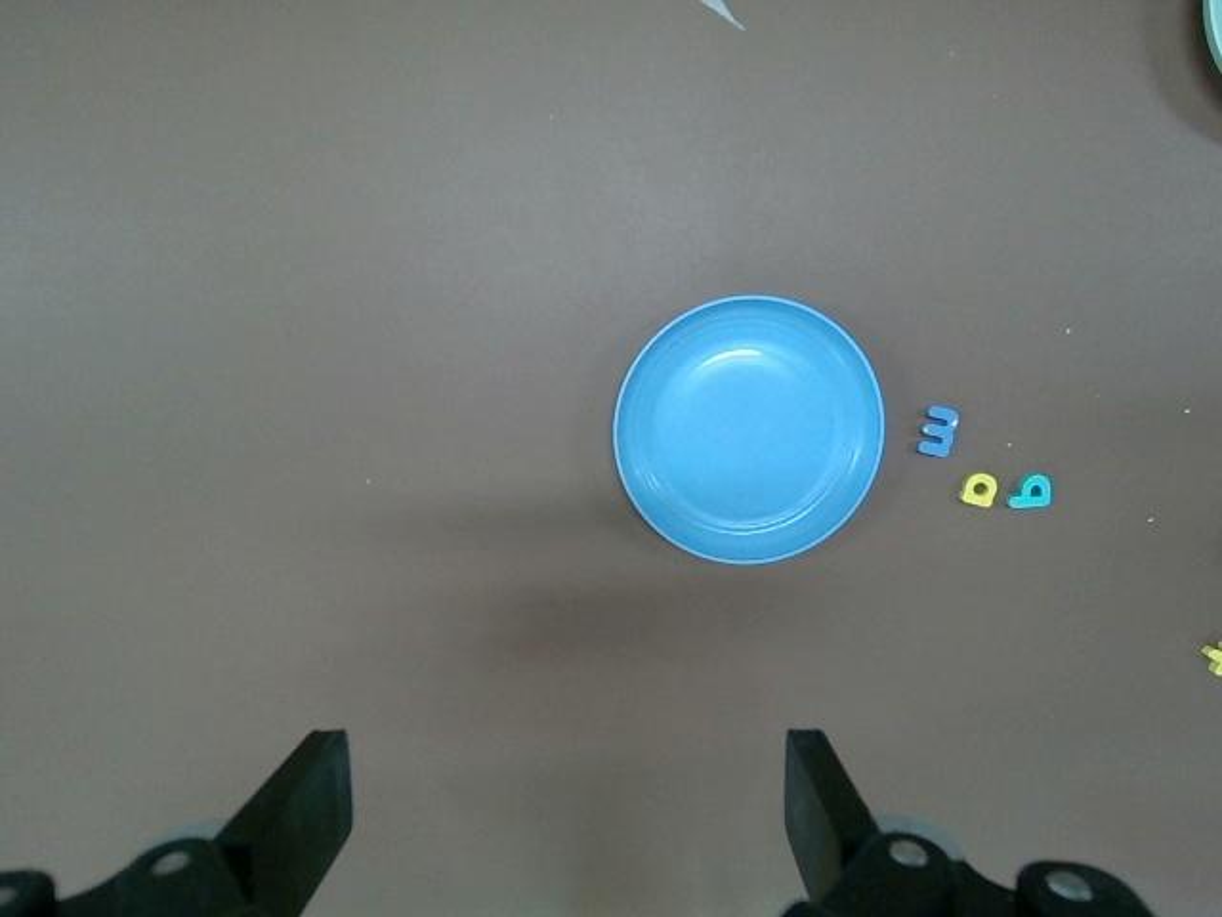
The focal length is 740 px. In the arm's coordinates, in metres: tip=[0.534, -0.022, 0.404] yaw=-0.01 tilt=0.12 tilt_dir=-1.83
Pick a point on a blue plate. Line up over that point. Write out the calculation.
Blue plate: pixel (749, 411)
Going straight down, the gripper lands at: (618, 445)
Offset right in the image ~ 0.098 m
Offset up in the image ~ 0.020 m
Image right, in the arm's axes = (cos(yaw), sin(yaw)) = (cos(-0.01), sin(-0.01)) = (1.000, -0.010)
Image up, in the arm's axes = (-sin(yaw), cos(yaw)) = (0.010, 1.000)
Move = offset right * image right + offset up * image up = 0.098 * (1.000, -0.010) + 0.020 * (0.010, 1.000) = (0.098, 0.019) m
New position = tip + move = (0.534, -0.022) + (0.098, 0.019) = (0.632, -0.003) m
Distance to move = sqrt(0.098**2 + 0.019**2) = 0.100 m
Lined up to begin with (within 0.02 m)? 0.100 >= 0.02, so no
